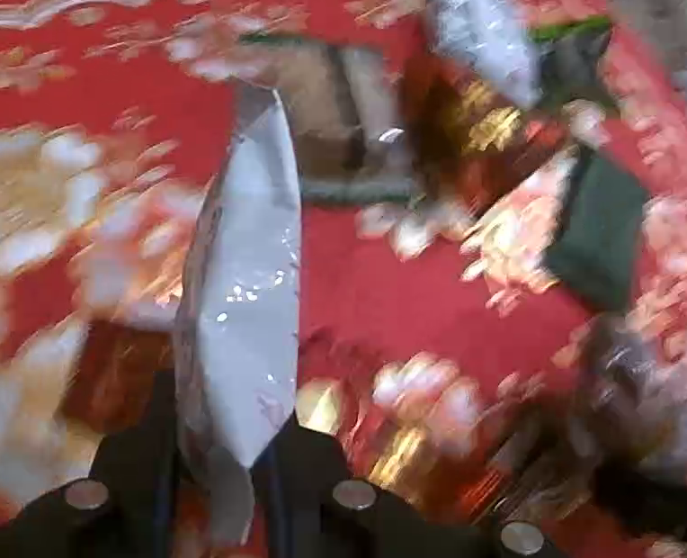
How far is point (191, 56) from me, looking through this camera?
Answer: about 8.0 inches
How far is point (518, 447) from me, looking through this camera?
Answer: about 7.0 inches
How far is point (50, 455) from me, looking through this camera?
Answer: about 5.2 inches
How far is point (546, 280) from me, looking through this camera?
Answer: about 8.7 inches
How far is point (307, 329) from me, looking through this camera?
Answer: about 6.9 inches
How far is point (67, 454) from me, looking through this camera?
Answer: about 5.3 inches
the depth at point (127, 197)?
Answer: about 6.7 inches
